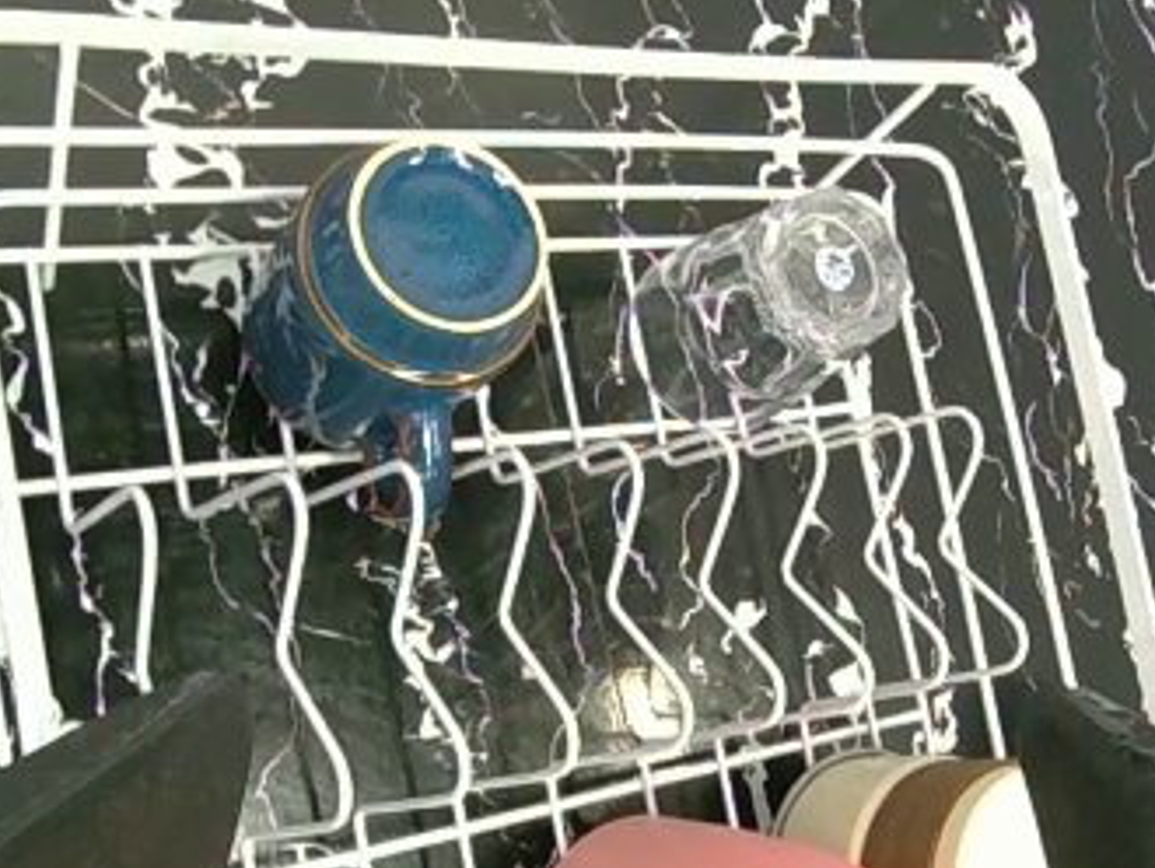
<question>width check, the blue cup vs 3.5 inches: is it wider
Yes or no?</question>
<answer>No.</answer>
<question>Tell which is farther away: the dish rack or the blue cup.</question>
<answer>The dish rack.</answer>
